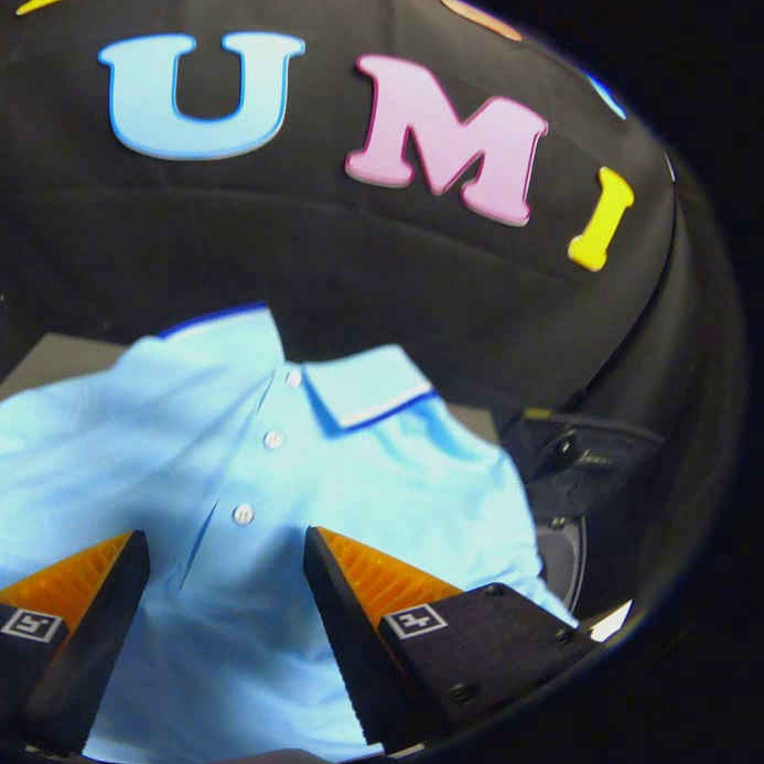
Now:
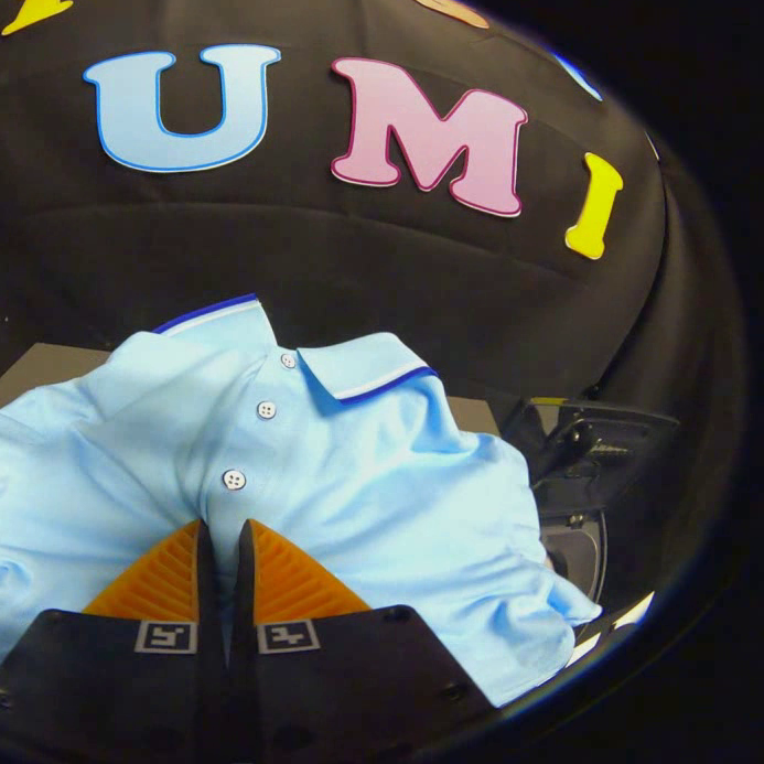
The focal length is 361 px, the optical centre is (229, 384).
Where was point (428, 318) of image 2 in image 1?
[429, 317]
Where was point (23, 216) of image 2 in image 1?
[26, 196]
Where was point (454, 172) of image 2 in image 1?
[468, 177]
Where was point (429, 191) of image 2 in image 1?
[441, 194]
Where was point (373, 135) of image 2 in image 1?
[391, 133]
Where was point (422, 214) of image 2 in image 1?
[432, 216]
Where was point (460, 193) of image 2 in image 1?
[471, 198]
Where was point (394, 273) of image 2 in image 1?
[398, 272]
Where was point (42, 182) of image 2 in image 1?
[47, 162]
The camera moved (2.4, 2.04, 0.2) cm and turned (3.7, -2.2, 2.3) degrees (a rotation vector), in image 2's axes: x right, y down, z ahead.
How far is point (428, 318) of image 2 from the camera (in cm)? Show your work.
Same point in image 1: (429, 317)
Lens distortion: too large to triangulate
Estimated depth ≈ 65.7 cm
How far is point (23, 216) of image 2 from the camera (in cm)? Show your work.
Same point in image 1: (26, 196)
Lens distortion: too large to triangulate
Estimated depth ≈ 55.7 cm
